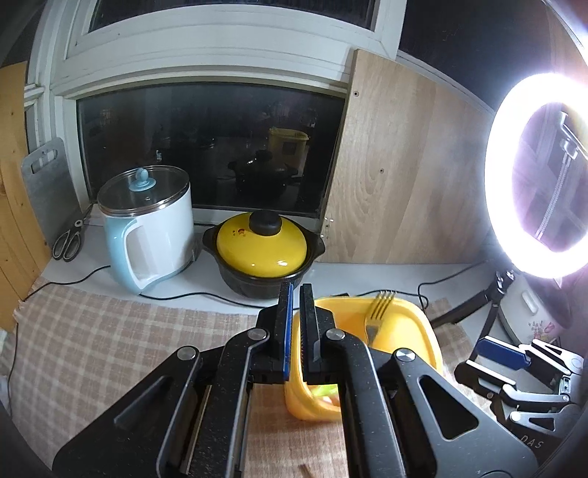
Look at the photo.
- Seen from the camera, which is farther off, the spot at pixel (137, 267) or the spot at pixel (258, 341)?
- The spot at pixel (137, 267)
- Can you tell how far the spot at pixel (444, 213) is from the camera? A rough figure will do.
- 440 mm
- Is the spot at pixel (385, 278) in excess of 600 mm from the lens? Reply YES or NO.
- NO
